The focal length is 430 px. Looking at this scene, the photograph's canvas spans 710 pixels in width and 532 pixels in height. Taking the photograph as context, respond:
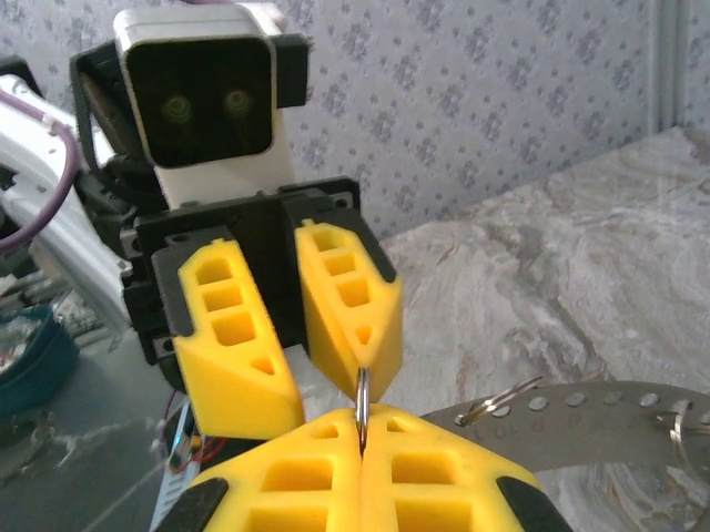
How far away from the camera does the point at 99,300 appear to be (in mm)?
713

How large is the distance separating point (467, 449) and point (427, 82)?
68.1 centimetres

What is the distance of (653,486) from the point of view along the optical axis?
0.298 meters

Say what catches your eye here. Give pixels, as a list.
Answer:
- keyring (678, 432)
- small split ring (361, 395)

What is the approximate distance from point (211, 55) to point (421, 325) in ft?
1.410

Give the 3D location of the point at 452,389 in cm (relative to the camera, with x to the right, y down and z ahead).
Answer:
(9.4, 12.1, 42.4)

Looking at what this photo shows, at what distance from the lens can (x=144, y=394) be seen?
58.6 centimetres

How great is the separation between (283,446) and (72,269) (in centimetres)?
75.1

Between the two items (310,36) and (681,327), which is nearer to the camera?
(681,327)

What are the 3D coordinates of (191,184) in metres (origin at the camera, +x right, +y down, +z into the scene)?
(-0.060, -0.030, 0.158)

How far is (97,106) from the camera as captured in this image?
20.2 cm

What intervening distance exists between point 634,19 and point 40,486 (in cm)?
105.0

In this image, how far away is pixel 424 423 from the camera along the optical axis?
3.20 inches

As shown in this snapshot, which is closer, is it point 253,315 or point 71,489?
point 253,315

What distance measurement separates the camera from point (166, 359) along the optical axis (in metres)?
0.175

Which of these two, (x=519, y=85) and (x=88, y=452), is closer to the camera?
(x=88, y=452)

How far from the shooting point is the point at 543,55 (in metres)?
0.676

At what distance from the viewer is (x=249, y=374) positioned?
0.107m
